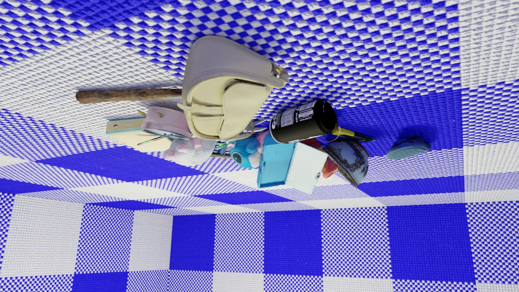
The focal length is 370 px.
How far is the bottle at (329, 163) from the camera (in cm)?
106.9
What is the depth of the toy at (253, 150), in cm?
107.6
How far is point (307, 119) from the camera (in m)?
0.839
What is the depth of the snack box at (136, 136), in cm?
106.0
